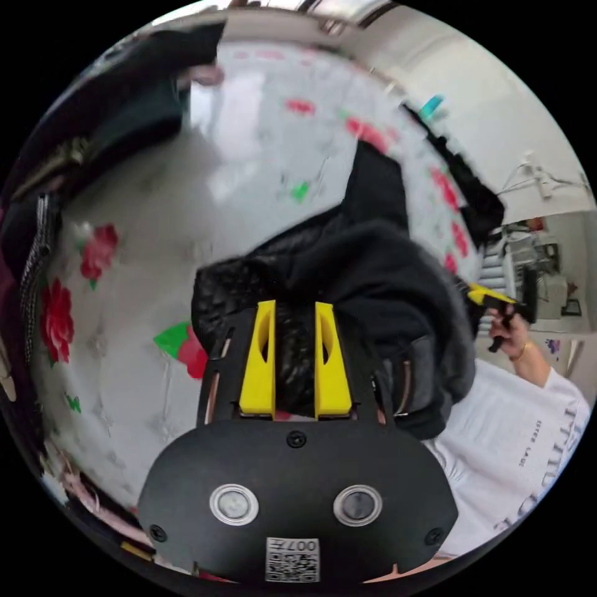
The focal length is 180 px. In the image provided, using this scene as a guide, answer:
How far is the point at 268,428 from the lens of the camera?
0.159 ft

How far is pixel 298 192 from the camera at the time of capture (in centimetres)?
17.2

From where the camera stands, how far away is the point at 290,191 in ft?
0.555

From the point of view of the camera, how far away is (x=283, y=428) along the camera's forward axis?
4.9cm

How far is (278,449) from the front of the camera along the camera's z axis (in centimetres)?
4.3

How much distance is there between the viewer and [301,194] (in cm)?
17.5

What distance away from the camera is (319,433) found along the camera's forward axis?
4.8cm

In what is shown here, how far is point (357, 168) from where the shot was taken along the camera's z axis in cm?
20.2

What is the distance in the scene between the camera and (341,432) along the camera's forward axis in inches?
1.87
